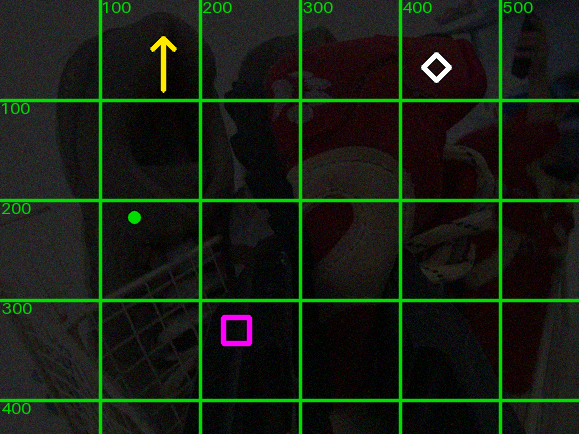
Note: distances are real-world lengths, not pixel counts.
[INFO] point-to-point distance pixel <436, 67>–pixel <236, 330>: 0.071 m
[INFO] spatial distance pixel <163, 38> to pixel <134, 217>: 0.079 m
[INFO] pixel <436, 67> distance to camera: 0.081 m
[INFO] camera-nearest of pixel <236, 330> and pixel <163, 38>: Pixel <236, 330>
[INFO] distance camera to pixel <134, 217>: 0.153 m
